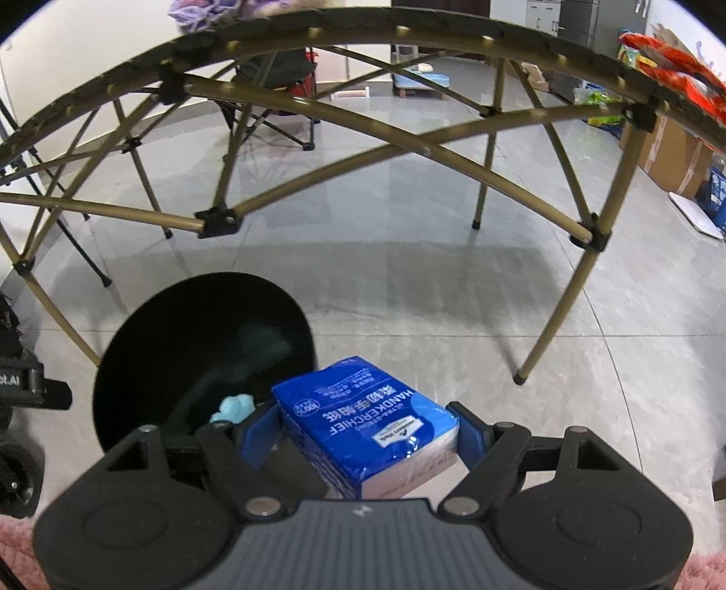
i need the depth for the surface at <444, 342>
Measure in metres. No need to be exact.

Estimated at 0.59 m.

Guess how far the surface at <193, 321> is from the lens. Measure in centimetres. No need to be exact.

The camera is 34 cm from the surface at <193, 321>.

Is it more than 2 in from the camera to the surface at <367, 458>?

yes

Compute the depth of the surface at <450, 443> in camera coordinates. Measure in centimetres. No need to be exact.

Approximately 12 cm.

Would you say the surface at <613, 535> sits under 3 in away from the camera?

yes

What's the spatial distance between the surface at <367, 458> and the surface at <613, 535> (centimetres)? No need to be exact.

8 cm

